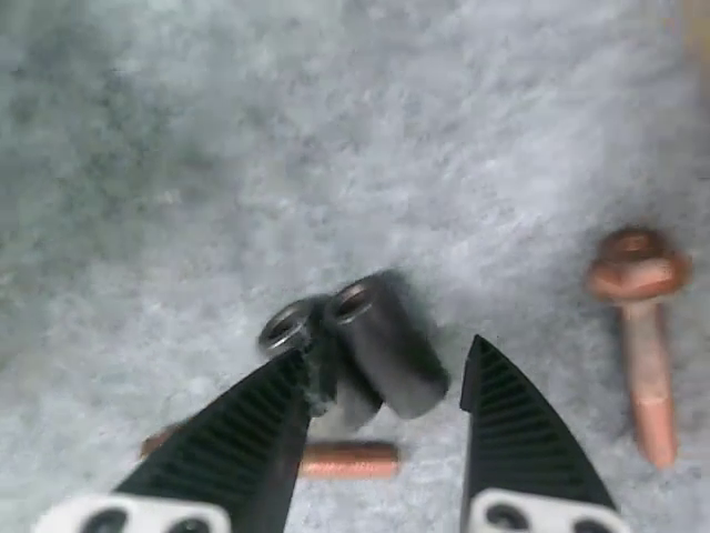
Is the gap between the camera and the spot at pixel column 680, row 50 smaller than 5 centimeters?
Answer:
no
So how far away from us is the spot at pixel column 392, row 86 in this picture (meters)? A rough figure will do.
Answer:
0.10 meters
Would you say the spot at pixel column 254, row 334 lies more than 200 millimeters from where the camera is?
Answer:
no
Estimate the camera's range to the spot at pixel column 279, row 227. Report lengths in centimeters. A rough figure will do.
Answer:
12 centimeters
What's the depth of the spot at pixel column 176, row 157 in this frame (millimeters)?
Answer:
113 millimeters
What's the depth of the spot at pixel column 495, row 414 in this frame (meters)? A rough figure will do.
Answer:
0.09 meters
